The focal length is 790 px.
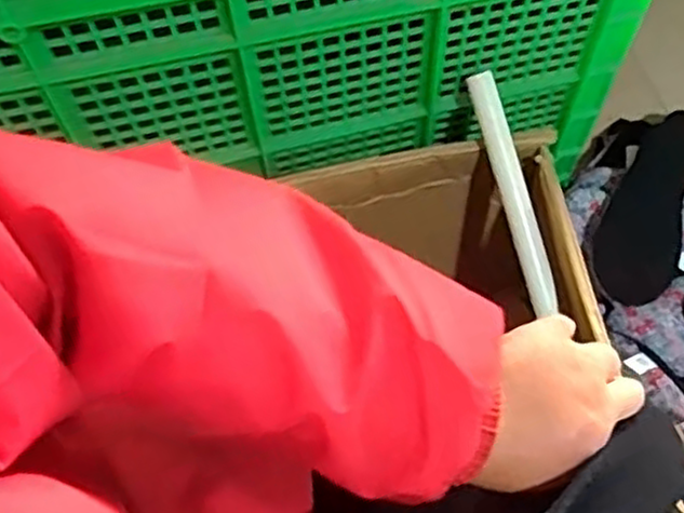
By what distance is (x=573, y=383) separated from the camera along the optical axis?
414 millimetres

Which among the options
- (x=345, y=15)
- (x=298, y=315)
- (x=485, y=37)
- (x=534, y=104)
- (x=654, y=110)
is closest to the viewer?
(x=298, y=315)

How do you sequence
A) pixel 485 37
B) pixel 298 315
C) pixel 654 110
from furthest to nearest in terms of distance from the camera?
pixel 654 110, pixel 485 37, pixel 298 315

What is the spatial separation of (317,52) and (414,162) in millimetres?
142

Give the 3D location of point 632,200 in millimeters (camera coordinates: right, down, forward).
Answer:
(325, -63, 858)

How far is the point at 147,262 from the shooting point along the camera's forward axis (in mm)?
333

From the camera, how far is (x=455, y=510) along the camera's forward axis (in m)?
0.41

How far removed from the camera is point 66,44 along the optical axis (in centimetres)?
55.4

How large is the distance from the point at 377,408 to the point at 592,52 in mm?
475

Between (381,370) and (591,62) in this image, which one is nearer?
(381,370)

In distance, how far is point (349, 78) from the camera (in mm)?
660

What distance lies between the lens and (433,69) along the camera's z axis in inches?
26.67

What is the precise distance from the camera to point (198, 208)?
37.8cm

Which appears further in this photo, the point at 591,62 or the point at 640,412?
the point at 591,62

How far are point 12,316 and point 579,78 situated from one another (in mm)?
596

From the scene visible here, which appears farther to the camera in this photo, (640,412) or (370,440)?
(640,412)

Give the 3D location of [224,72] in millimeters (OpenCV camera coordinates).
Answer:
(-91, -142, 610)

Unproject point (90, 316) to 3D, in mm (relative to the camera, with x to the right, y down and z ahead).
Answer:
(-101, 24, 326)

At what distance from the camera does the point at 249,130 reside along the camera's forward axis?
68.1 cm

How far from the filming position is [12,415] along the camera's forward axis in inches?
11.52

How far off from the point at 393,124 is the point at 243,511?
0.41 m

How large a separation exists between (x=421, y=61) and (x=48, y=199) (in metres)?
0.41

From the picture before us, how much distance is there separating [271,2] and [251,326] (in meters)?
0.30
